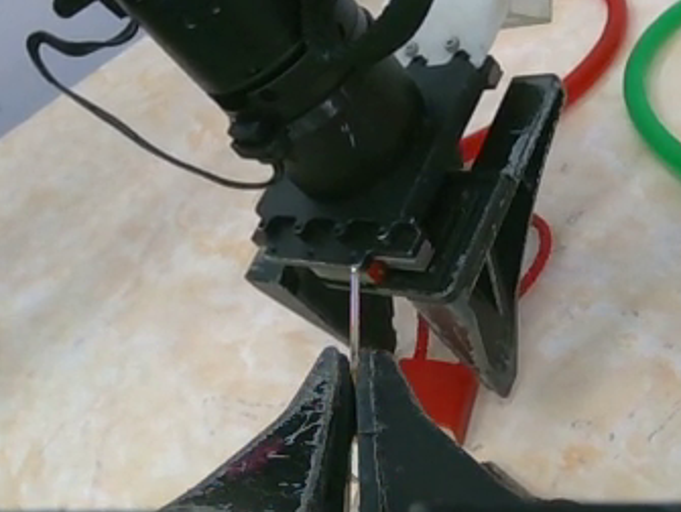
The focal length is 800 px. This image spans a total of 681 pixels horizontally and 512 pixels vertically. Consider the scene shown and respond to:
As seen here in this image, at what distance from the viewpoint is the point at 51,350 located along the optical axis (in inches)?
18.32

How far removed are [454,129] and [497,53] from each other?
265mm

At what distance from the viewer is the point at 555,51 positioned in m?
0.489

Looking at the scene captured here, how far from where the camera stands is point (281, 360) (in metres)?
0.391

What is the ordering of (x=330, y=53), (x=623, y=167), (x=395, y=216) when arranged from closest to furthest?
(x=330, y=53), (x=395, y=216), (x=623, y=167)

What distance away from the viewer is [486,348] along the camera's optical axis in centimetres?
28.9

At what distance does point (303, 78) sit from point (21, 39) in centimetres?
59.9

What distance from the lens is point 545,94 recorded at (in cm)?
28.4

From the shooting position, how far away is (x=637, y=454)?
28.9 centimetres

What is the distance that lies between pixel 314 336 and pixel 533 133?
0.165m

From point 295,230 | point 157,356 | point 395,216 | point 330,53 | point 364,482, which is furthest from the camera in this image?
point 157,356

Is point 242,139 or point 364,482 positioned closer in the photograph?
point 364,482

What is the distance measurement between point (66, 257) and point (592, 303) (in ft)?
1.128

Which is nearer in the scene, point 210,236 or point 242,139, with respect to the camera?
point 242,139

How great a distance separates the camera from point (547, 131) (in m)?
0.283

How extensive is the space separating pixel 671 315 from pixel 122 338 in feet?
0.945

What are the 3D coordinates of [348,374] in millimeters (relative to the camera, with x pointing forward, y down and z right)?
(129, 19, 1)

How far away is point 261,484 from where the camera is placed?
8.5 centimetres

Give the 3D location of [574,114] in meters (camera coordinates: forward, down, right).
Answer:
(0.440, -0.079, 0.131)

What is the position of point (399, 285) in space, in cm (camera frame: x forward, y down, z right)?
(25.8, 1.0, 1.9)

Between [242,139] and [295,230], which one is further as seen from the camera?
[295,230]

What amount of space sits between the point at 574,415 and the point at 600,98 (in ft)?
0.679

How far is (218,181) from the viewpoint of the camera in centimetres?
50.9
